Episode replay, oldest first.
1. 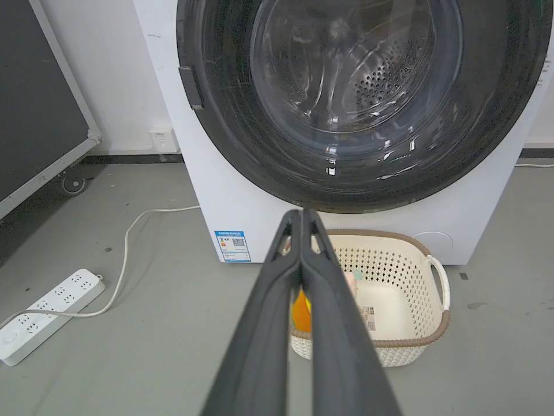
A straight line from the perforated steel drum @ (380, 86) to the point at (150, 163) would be 111.4 centimeters long.
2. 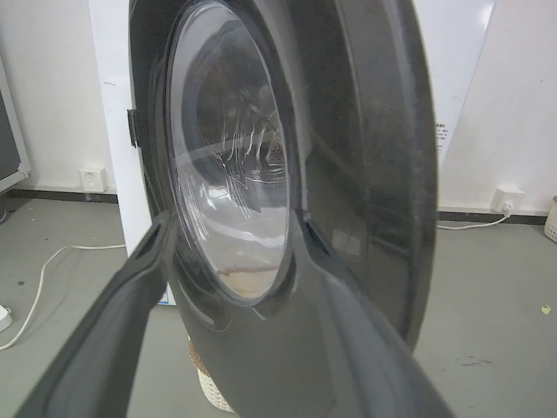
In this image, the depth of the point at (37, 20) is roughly 80.7 centimeters.
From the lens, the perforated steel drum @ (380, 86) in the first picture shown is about 44.6 centimeters away.
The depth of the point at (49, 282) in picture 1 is 82.9 centimeters.
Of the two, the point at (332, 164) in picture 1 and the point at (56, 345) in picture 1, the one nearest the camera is the point at (332, 164) in picture 1.
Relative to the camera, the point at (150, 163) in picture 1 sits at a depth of 129.6 centimeters.
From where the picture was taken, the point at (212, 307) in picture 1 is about 68.5 centimeters away.
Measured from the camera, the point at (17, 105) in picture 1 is 87.8 centimeters away.
